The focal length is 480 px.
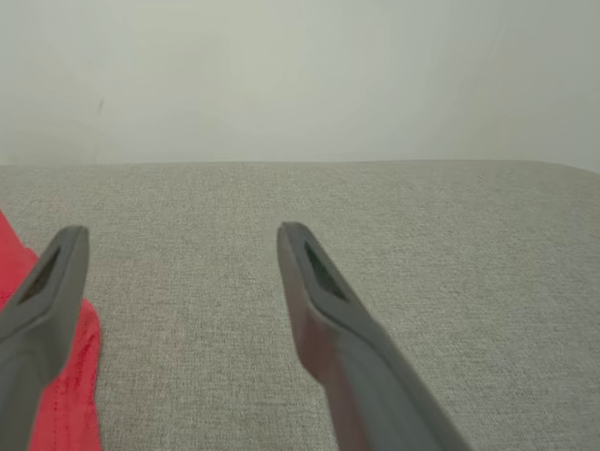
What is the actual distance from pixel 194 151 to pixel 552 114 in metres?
0.425

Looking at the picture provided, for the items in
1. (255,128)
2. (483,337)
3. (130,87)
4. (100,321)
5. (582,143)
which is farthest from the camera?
(582,143)

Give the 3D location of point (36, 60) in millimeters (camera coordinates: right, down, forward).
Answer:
(-295, -189, 484)

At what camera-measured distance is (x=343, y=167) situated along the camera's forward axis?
0.415m

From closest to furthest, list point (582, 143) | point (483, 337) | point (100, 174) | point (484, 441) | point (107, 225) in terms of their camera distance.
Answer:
point (484, 441)
point (483, 337)
point (107, 225)
point (100, 174)
point (582, 143)

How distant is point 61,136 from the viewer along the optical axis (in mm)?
531

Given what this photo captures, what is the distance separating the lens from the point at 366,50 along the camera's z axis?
1.791ft

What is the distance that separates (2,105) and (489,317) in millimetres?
539

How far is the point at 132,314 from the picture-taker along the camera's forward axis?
8.89 inches

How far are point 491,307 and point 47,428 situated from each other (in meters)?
0.221

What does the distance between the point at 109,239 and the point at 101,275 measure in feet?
0.115

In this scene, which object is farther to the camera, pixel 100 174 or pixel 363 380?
pixel 100 174

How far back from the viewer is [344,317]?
3.38 inches

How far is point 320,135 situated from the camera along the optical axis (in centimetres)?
58.7

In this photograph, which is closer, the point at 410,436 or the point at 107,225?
the point at 410,436

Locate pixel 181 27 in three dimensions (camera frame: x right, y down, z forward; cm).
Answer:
(-12.8, -21.6, 49.7)

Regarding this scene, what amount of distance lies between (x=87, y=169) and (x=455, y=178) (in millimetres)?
305

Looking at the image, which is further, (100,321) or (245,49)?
(245,49)

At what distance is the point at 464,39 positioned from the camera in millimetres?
557

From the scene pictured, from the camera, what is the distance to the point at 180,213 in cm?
31.5

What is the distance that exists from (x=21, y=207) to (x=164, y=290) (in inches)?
5.64

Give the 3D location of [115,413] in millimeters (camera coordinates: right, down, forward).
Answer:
(-74, 77, 181)

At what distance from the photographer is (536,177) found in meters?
0.444
